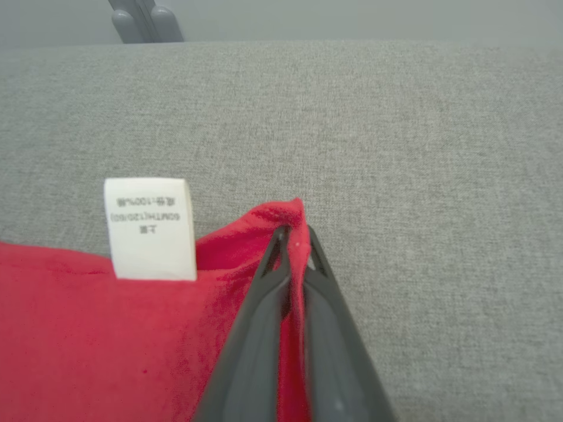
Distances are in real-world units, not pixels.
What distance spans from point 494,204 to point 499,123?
0.057m

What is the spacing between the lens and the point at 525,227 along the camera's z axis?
13.2 cm

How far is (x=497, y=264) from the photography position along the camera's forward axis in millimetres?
125

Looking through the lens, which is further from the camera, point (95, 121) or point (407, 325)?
point (95, 121)

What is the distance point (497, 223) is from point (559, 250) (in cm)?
2.9

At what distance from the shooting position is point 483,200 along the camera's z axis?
139 millimetres

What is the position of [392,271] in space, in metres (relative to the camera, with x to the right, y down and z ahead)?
(0.048, 0.026, 0.124)

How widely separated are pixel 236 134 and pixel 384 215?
0.090 metres

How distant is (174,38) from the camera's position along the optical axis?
0.510m

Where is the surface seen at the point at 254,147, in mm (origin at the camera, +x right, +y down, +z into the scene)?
(-14, -34, 158)

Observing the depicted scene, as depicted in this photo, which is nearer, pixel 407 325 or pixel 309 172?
pixel 407 325

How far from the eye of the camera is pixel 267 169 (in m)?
0.150

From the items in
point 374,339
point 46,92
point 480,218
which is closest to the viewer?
point 374,339

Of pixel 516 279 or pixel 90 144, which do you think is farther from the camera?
pixel 90 144

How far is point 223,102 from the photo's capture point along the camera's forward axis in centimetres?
17.6

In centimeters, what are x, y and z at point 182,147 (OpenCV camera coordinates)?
(-5.4, -3.5, 15.9)

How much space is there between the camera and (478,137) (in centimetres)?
15.7

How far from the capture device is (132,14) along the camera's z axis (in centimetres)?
47.6

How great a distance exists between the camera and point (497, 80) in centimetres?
18.1

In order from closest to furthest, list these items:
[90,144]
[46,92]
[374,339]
[374,339] < [90,144] < [46,92]

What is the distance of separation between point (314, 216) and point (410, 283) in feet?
0.166

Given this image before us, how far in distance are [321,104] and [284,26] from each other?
0.389m

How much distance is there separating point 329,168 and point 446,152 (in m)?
0.063
